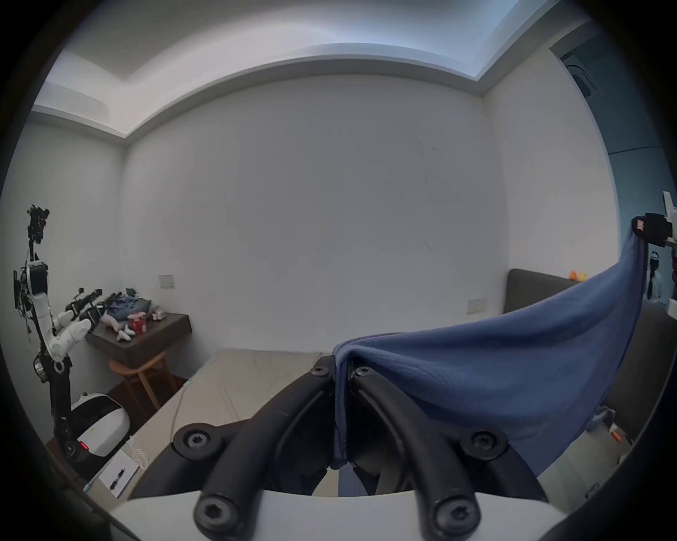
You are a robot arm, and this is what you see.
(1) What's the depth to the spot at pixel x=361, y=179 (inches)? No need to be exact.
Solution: Maybe 40 inches.
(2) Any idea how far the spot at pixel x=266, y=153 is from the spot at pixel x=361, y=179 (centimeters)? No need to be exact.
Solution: The distance is about 58 centimeters.
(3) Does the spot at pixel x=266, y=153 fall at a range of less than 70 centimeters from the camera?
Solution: nope
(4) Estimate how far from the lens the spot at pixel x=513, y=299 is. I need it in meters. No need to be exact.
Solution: Its depth is about 0.98 meters.
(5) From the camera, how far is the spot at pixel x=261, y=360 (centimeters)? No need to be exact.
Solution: Depth: 105 centimeters.
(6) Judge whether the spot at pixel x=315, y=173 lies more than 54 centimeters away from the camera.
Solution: yep
